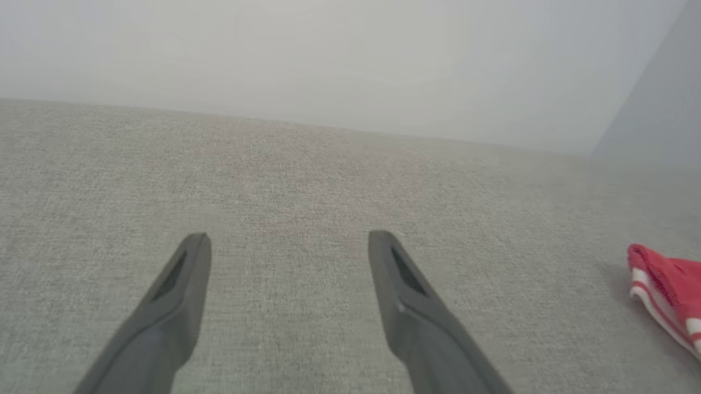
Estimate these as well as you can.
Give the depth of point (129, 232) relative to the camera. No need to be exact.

About 20 centimetres.

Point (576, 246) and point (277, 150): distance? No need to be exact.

About 21 centimetres.

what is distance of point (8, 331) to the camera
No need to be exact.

About 14 centimetres.

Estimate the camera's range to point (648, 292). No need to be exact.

About 23 centimetres.

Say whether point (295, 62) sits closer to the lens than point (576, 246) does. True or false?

False.

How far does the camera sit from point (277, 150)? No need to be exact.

About 30 centimetres.

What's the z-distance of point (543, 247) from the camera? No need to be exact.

About 26 centimetres.

